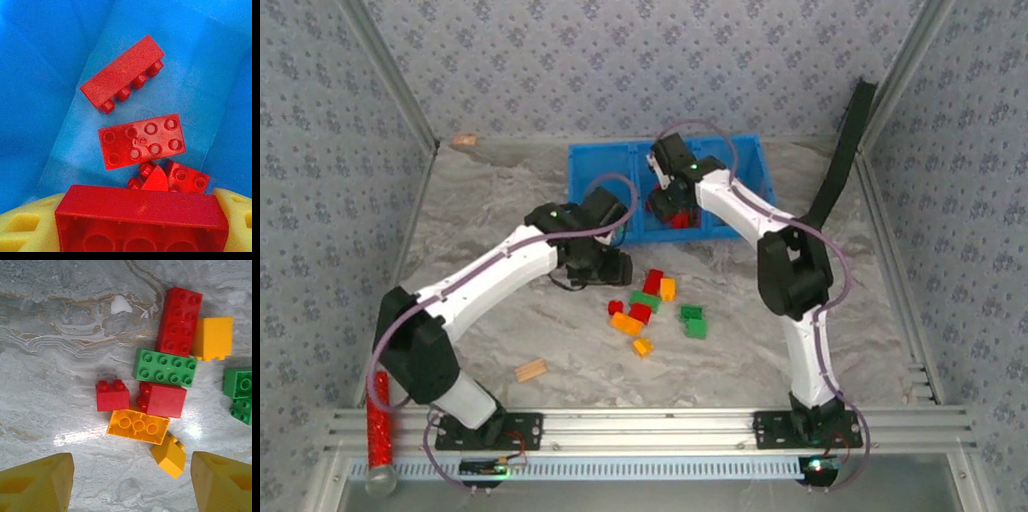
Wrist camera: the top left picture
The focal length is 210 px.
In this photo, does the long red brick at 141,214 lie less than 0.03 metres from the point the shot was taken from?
No.

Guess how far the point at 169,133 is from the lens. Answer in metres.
0.158 metres.

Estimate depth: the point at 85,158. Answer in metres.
0.173 metres.

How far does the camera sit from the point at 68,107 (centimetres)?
17.0 centimetres.

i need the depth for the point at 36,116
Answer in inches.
4.8 inches.

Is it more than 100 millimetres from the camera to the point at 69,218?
No.

